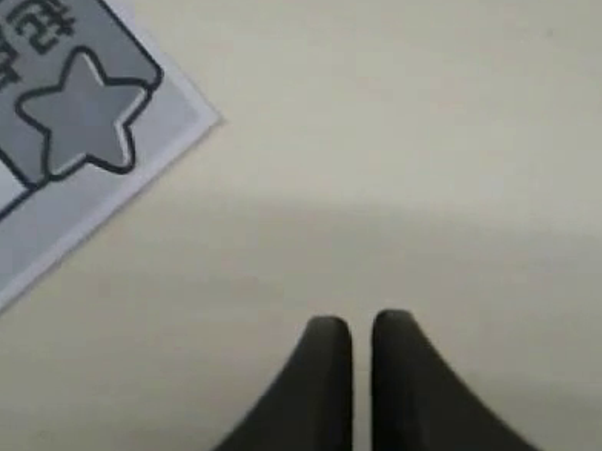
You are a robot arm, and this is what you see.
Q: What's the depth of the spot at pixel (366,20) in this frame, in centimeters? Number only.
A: 22.2
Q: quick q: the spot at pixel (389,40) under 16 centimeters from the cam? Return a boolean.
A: False
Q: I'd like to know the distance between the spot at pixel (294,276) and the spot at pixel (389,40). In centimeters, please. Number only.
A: 7.6
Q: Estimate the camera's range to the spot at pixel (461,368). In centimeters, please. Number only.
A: 22.7
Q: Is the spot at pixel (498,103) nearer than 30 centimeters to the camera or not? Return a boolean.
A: True
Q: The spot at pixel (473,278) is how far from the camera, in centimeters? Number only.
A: 22.5
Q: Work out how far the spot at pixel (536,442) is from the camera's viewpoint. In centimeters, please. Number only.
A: 22.8
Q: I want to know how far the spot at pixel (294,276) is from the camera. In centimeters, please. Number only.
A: 22.8
